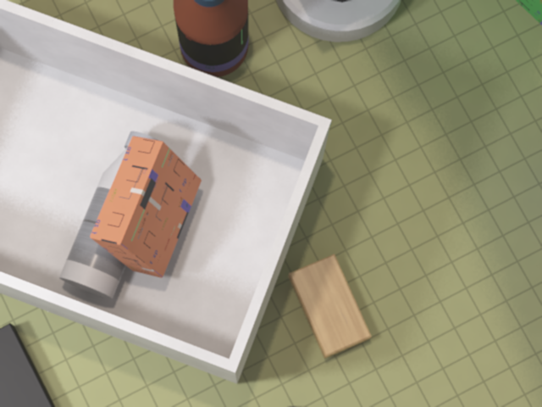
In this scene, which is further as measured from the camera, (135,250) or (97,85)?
(97,85)

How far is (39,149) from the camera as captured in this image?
1051mm

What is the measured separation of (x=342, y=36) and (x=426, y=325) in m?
0.251

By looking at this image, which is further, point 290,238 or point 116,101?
point 116,101

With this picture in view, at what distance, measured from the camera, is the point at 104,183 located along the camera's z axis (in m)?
1.005

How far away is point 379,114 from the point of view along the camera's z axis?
1.065 metres

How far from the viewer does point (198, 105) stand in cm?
101.0

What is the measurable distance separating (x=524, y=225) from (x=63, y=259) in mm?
382

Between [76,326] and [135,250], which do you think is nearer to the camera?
[135,250]

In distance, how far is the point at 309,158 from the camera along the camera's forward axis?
93.2cm

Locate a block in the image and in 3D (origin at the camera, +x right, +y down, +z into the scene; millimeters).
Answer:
(329,306), at (47, 83, 1010)

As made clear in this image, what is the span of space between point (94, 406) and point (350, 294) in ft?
0.735

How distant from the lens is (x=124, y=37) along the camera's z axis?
107.6 centimetres

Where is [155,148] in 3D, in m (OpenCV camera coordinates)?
(-0.088, -0.042, 0.963)

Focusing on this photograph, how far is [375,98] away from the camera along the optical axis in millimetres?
1068

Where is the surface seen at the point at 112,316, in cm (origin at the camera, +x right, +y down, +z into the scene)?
(-11.4, 8.1, 90.6)

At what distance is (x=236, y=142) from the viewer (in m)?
1.055

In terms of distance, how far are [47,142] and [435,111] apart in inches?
12.92
